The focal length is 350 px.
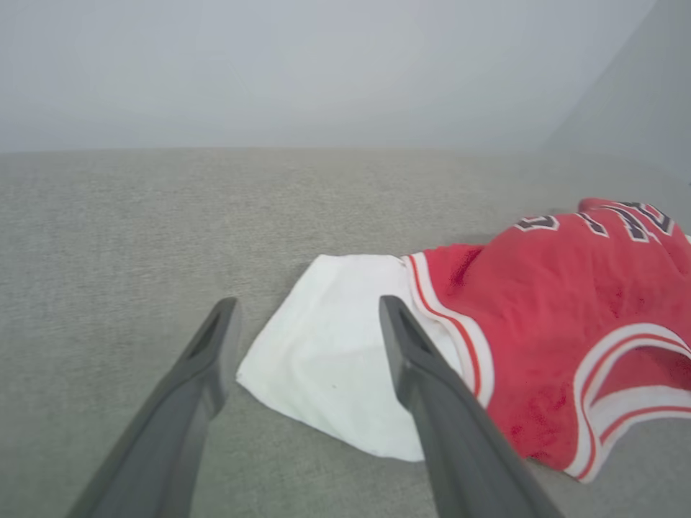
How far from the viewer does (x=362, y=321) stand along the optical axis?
216 millimetres

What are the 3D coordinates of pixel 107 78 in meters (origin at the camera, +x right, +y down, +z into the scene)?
(-0.266, -0.204, 0.377)

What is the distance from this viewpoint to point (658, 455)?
9.19 inches

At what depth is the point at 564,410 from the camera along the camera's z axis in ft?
0.689

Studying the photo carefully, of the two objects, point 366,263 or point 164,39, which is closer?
point 366,263

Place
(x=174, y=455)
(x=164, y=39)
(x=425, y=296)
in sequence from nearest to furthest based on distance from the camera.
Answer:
(x=174, y=455) < (x=425, y=296) < (x=164, y=39)

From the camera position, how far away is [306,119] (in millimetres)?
506

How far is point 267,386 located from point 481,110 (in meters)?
0.588

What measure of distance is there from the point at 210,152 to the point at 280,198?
0.296ft

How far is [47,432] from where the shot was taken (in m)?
0.145

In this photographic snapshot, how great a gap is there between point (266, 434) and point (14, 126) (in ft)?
1.542

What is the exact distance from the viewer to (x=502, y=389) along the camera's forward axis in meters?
0.202

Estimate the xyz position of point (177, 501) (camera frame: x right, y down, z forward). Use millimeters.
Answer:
(-30, 43, 58)

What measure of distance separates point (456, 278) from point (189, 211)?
0.203m

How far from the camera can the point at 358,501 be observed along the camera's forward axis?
16.5 centimetres

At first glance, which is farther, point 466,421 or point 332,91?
point 332,91

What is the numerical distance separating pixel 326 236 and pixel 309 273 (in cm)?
5.0

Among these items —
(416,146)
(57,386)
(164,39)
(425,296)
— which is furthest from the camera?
(416,146)

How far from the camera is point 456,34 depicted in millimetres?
489

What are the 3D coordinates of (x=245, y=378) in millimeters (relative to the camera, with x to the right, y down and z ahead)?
(-54, 64, 183)

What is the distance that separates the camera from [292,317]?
8.29 inches

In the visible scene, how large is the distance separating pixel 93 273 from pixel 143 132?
1.010ft

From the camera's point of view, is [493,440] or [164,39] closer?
[493,440]
